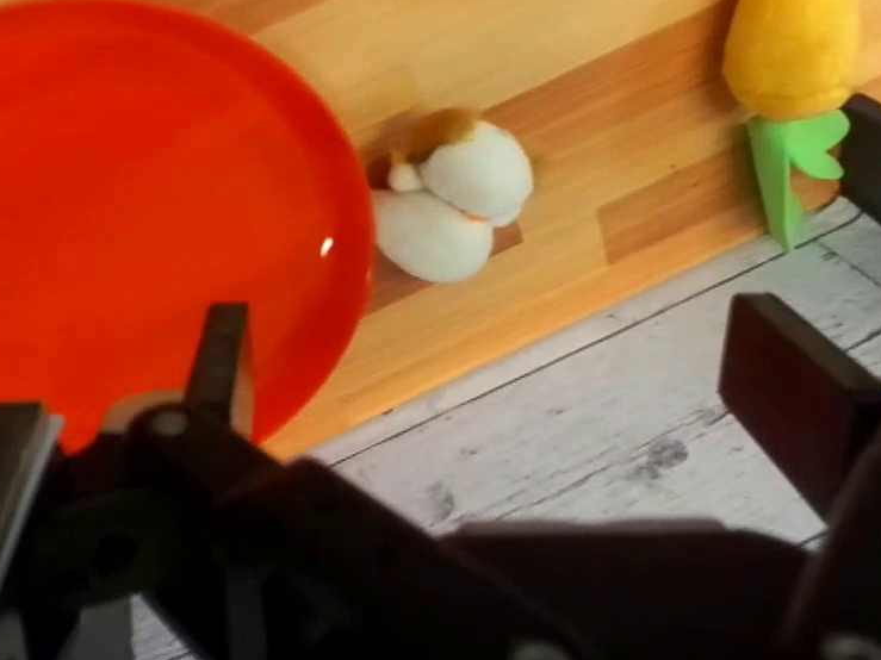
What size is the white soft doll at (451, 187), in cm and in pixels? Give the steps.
Actual size ≈ 5.6 cm
Edge pixels: (399, 265), (494, 125)
Apparent size = sqrt((494 - 399)^2 + (265 - 125)^2) = 169 px
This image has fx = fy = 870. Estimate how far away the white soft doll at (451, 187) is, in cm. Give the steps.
Distance from the camera = focal length * actual size / apparent size = 870 * 5.6 / 169 = 28.8 cm
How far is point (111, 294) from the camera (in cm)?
29.8
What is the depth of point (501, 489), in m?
0.310
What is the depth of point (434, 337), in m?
0.344
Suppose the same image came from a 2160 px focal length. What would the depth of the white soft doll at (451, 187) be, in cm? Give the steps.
Distance from the camera = focal length * actual size / apparent size = 2160 * 5.6 / 169 = 71.6 cm
